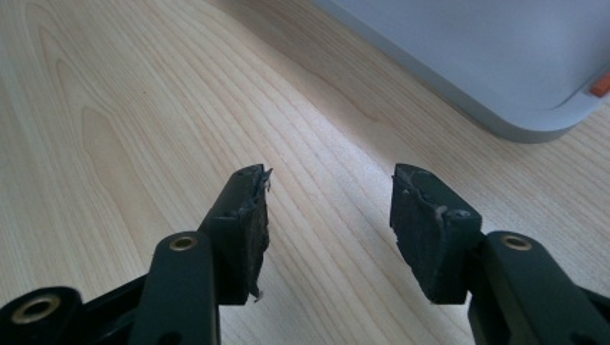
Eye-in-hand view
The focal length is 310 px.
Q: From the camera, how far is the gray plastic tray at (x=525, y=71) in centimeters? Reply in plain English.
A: Maybe 13.7 centimeters.
